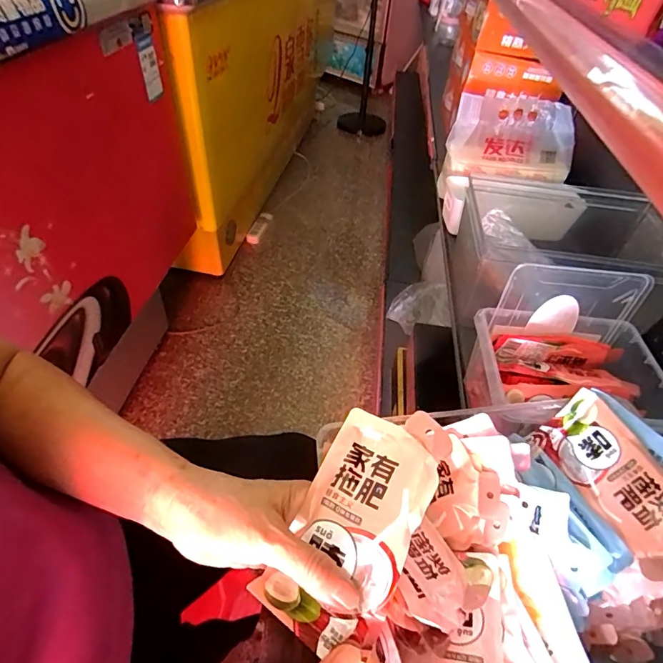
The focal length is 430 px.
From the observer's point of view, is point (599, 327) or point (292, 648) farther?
point (599, 327)

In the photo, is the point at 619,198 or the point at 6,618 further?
the point at 619,198

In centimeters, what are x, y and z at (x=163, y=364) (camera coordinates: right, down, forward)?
(-50.0, 9.7, 127.1)

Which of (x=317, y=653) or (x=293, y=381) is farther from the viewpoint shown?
(x=293, y=381)

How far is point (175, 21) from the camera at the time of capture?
36.21 inches

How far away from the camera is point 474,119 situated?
885 mm

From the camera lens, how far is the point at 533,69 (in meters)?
1.056

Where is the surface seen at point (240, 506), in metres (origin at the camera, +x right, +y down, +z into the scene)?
(-0.052, 0.100, 0.246)

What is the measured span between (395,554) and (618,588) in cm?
24.1

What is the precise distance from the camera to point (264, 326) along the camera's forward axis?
4.566 ft

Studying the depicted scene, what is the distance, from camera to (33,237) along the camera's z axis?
2.068 ft

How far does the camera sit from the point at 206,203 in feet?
4.057

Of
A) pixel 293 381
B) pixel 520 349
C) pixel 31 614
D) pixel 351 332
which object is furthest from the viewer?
pixel 351 332

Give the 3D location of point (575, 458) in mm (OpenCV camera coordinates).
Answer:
(227, 118, 397)

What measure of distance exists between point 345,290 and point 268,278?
28.8 cm

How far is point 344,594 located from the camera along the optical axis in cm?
23.1

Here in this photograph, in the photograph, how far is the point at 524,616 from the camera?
0.319 m

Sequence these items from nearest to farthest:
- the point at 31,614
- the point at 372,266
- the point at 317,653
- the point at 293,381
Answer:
the point at 317,653 → the point at 31,614 → the point at 293,381 → the point at 372,266

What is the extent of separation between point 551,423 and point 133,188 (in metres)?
0.861

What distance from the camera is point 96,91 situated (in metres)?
0.713

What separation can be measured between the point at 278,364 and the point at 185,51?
82.0 cm

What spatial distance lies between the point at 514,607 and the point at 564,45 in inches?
18.60

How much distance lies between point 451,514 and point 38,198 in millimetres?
689
